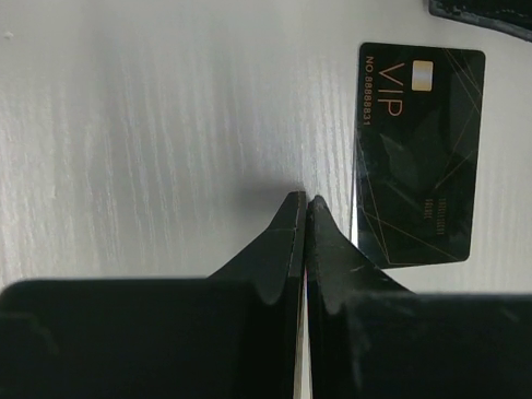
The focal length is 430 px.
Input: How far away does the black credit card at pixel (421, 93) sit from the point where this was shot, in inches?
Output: 6.3 in.
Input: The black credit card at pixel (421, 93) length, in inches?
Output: 3.3 in.
